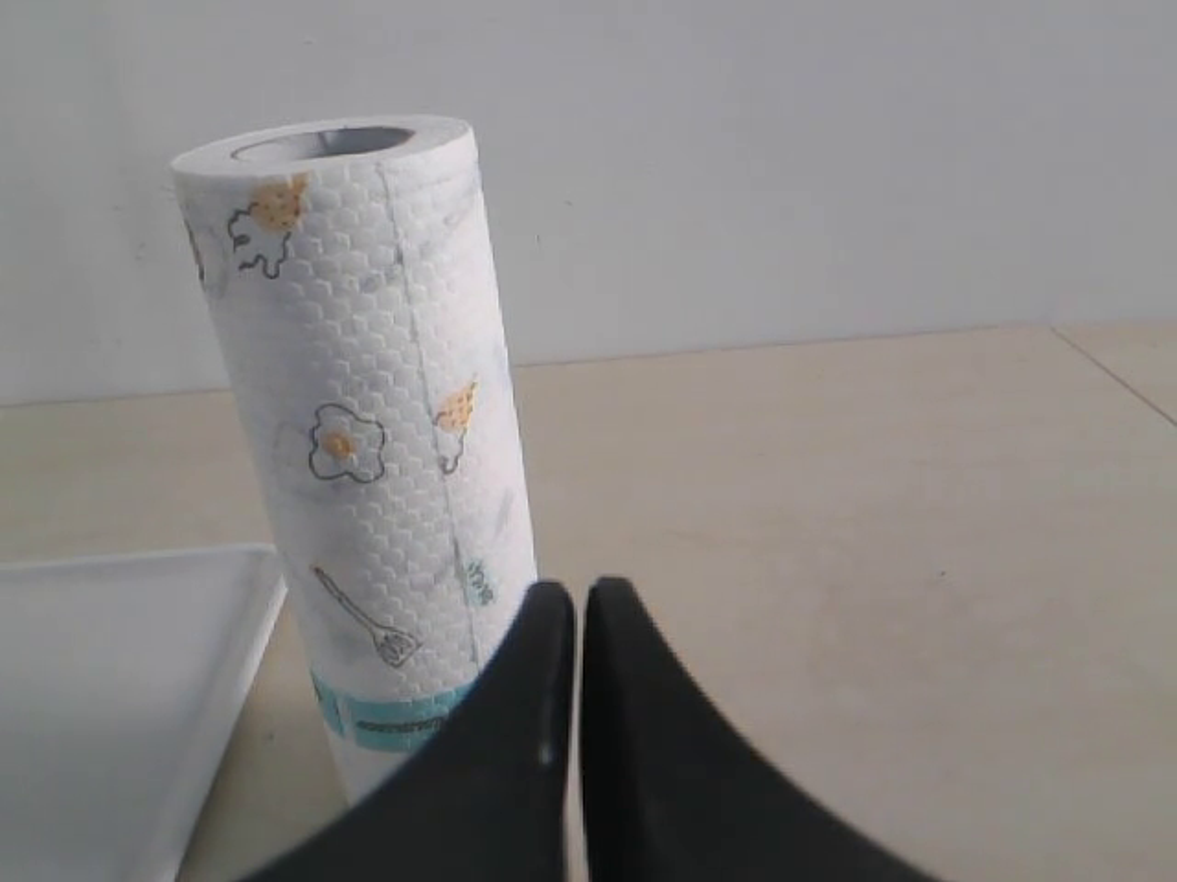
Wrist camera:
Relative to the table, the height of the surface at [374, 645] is 10.3cm.
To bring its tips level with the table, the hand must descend 20.4cm.
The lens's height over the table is 28.5cm.
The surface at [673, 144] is 16.2cm above the table.
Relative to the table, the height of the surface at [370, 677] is 9.0cm.
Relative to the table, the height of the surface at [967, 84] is 18.5cm.
